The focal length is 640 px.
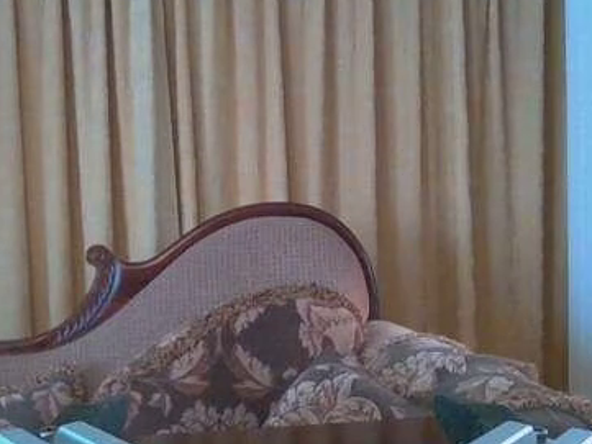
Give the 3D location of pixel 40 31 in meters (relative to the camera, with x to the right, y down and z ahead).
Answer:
(-0.912, -0.679, 2.261)

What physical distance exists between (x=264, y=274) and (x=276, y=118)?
2.717 feet

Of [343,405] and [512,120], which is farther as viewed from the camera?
[512,120]

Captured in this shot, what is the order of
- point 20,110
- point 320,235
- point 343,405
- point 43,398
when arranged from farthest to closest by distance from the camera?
point 20,110
point 320,235
point 43,398
point 343,405

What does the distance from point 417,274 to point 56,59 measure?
1568 mm

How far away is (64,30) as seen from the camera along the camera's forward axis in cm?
227.4

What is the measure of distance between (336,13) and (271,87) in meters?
0.38

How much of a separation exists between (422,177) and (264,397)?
51.21 inches

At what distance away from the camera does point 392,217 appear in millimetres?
2524

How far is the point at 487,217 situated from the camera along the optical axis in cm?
261.9

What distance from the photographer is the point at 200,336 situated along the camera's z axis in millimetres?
1579

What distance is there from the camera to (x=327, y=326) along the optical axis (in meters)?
1.60

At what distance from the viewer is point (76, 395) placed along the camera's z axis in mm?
1607

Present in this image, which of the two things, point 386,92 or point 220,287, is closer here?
point 220,287

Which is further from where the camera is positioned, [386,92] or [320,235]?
[386,92]

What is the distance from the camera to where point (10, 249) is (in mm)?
2230

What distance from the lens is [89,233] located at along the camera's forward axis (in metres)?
2.27

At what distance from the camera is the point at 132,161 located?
7.497ft

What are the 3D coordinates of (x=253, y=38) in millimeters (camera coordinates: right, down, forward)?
(-162, -686, 2436)

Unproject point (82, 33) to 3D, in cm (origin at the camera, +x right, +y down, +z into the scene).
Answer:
(-76.0, -67.2, 227.3)

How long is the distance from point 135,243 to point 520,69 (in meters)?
1.65

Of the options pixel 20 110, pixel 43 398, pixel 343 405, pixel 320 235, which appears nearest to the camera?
pixel 343 405

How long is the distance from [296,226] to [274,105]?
0.72 meters
